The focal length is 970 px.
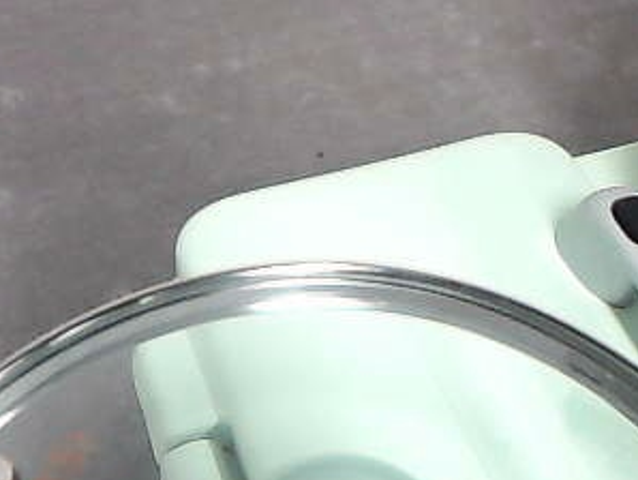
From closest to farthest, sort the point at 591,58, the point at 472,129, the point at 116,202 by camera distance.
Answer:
1. the point at 116,202
2. the point at 472,129
3. the point at 591,58

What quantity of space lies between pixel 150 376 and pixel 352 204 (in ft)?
0.630

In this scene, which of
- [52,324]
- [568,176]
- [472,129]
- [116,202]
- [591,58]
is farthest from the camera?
[591,58]

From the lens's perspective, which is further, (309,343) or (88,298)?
(88,298)

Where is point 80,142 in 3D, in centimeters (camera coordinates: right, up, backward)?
(-12.2, 4.9, -50.5)

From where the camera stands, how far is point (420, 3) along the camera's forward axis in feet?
1.934

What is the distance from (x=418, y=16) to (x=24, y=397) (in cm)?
45.2

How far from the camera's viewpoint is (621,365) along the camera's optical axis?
179 millimetres

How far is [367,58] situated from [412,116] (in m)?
0.050

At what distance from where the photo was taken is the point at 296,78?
543 mm

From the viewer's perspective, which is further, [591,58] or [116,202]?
[591,58]

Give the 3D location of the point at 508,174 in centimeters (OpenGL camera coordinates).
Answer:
(7.4, 2.5, -37.9)

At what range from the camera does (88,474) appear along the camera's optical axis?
0.170 metres

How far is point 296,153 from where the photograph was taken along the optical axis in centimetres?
50.7

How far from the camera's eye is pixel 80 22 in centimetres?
56.4

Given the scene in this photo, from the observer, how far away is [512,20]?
0.583 metres

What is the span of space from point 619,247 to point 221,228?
5.49 inches

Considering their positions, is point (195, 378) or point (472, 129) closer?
point (195, 378)

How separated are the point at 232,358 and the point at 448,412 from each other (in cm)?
4.3

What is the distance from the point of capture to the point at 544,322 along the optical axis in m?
0.187

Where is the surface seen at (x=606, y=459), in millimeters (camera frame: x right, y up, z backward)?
(52, -40, -173)

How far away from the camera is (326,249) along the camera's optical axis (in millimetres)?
352

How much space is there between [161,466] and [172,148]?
34.6 cm
